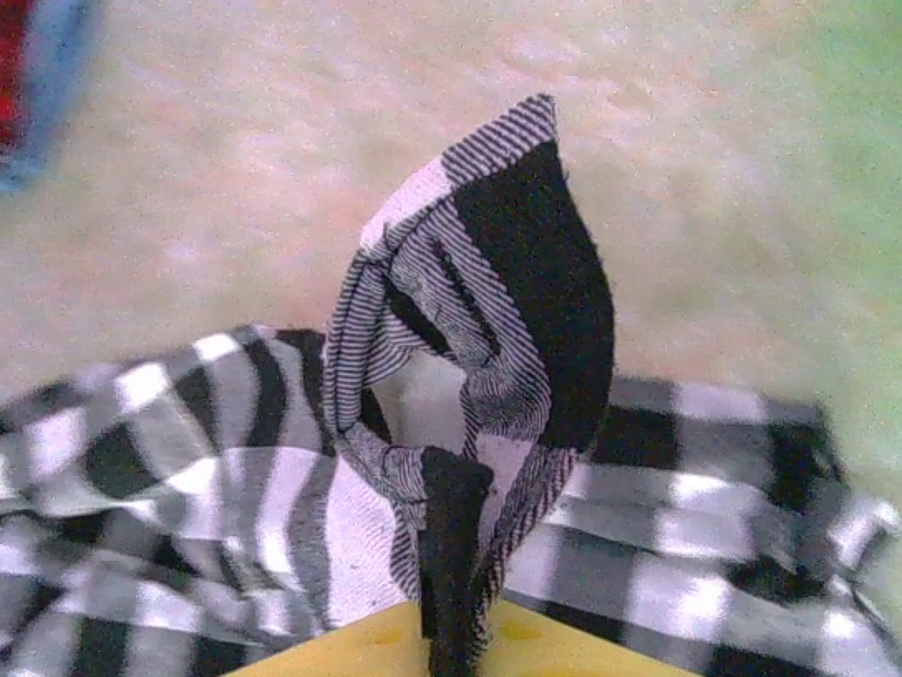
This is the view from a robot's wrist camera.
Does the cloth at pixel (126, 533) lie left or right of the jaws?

left

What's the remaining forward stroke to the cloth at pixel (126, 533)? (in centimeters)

24.2

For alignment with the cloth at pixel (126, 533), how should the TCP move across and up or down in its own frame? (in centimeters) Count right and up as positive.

(-19.0, -17.6)

